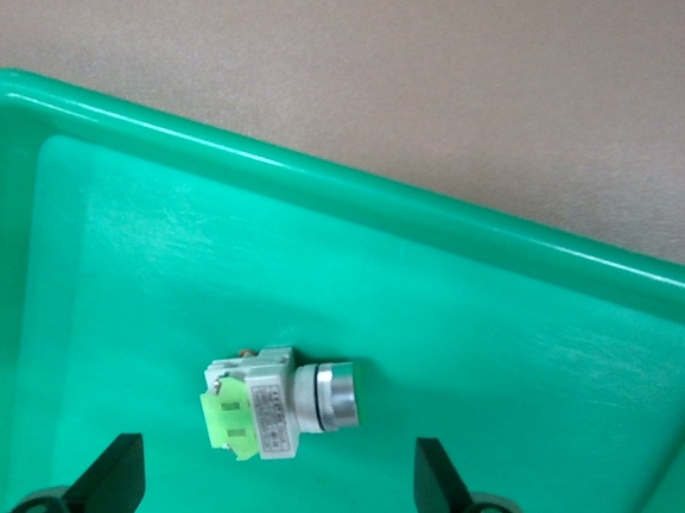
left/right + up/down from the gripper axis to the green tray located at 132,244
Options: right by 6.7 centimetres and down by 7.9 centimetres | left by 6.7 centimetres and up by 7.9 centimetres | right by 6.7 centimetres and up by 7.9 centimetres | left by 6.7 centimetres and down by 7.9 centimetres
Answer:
left by 6.7 centimetres and up by 7.9 centimetres
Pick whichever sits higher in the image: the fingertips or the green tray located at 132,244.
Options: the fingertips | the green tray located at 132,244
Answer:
the green tray located at 132,244
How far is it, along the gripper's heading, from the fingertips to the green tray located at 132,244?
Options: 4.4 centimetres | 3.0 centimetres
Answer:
4.4 centimetres
